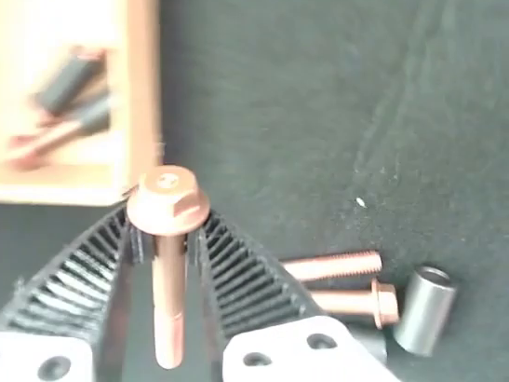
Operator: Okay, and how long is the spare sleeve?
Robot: 4 cm.
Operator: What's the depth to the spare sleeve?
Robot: 19 cm.
